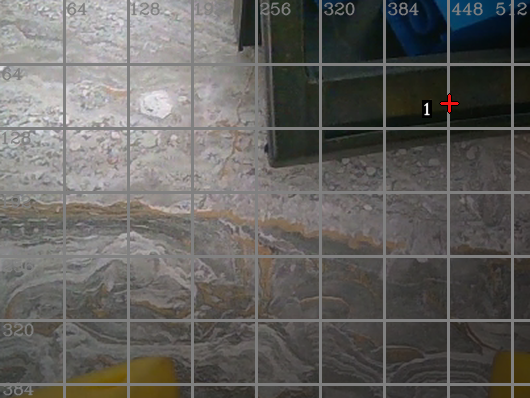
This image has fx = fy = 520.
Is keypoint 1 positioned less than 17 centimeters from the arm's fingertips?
Yes
